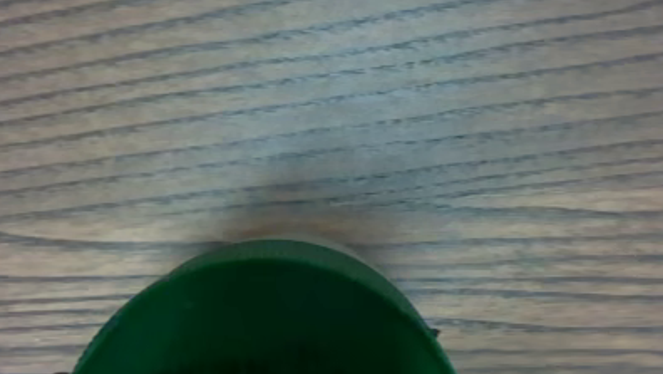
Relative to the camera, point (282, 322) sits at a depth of eight centimetres.
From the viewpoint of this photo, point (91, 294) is sixteen centimetres away.
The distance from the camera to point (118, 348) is eight centimetres.
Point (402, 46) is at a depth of seventeen centimetres.
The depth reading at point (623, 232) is seventeen centimetres.
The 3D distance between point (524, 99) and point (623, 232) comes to five centimetres.
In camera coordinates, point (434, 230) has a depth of seventeen centimetres.
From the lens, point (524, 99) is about seventeen centimetres away.
